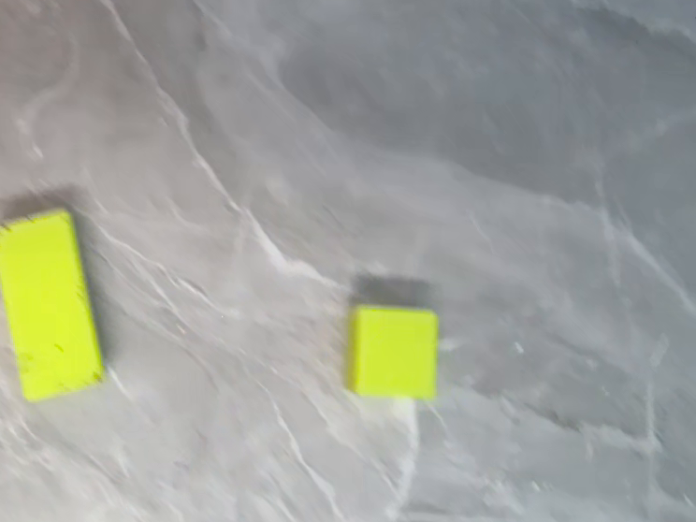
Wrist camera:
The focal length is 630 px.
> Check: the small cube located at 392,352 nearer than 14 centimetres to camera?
No
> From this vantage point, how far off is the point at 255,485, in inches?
9.5 inches
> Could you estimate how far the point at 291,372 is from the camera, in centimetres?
25.0 centimetres
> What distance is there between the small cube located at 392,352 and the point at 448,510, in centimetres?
6.6 centimetres
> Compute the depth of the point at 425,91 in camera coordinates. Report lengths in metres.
0.278 metres
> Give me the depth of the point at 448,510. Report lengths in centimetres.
26.7 centimetres
